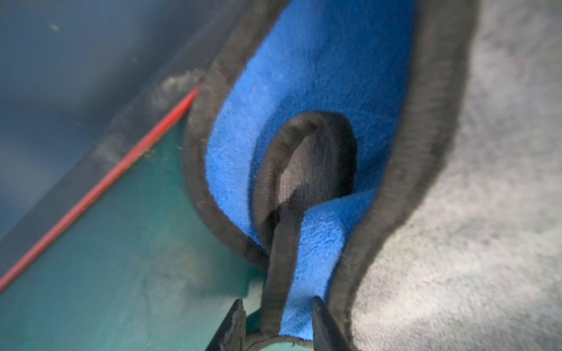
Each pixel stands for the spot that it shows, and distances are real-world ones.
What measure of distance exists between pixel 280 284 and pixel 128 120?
85 millimetres

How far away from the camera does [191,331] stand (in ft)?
0.36

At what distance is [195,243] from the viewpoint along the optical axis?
0.09 m

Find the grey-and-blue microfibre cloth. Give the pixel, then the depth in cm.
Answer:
[501, 151], 5.3 cm

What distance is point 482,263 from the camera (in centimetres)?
7.1

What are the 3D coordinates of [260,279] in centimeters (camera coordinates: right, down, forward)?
(-0.9, 4.5, 10.2)

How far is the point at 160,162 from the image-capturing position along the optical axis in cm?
8.1

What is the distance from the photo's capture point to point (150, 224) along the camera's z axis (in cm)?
8.8

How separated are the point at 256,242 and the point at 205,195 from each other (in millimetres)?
31

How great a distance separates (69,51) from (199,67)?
0.04 m

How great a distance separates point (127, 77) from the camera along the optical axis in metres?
0.07

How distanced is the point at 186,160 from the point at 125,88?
1.21 inches

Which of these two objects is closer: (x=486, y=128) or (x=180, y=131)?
(x=486, y=128)

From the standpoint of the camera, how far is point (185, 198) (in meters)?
0.09

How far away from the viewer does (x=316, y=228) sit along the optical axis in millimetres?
77

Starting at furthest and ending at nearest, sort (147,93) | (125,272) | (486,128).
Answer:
(125,272) > (147,93) > (486,128)

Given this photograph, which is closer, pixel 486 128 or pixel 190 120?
pixel 486 128

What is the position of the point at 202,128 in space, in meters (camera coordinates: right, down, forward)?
(-0.029, -0.021, 0.076)
